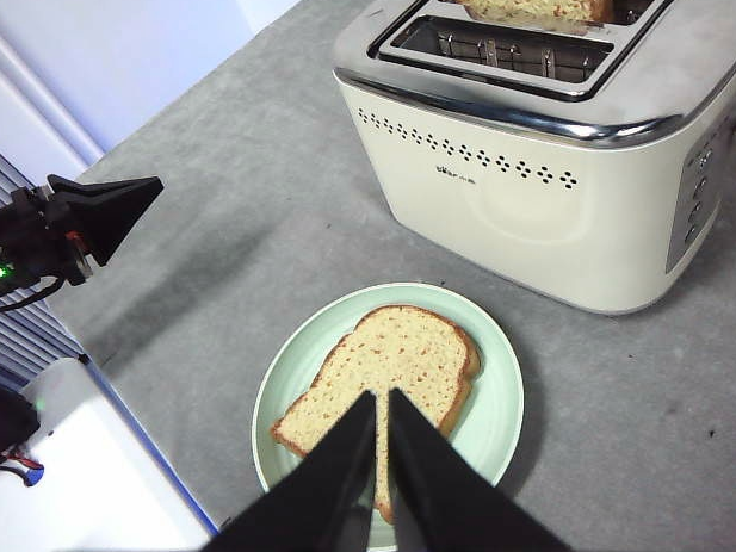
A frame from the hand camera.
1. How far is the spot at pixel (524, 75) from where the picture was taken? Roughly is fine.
30 cm
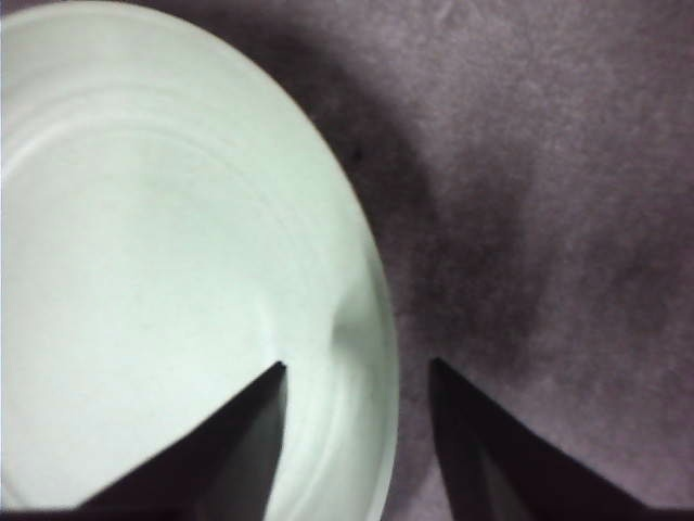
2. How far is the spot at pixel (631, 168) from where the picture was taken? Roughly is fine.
12 cm
